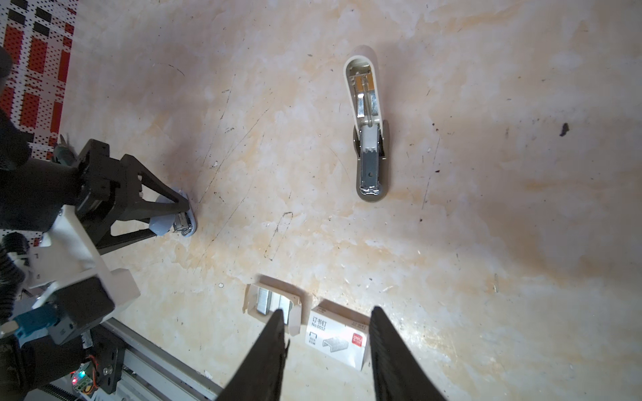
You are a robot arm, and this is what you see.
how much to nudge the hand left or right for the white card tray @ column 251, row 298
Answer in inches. My estimate is 3.0 in to the left.
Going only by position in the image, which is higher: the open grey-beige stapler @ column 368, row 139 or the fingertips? In the image, the open grey-beige stapler @ column 368, row 139 appears higher than the fingertips.
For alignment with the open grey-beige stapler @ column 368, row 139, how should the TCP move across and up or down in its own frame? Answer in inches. Go 1.5 in to the right and 1.7 in up.
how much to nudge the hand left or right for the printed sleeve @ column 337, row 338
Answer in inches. My estimate is 0.5 in to the right.
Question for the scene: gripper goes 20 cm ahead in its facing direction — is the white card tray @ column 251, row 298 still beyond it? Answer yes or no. No.
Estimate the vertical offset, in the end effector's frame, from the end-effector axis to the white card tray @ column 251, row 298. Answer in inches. The up/down offset of the white card tray @ column 251, row 298 from the tool axis, in the tool frame, is 4.4 in down.
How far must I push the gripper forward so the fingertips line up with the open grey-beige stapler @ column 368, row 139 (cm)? Close to 12.9 cm.
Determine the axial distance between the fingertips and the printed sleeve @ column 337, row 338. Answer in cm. The printed sleeve @ column 337, row 338: 6.1 cm.
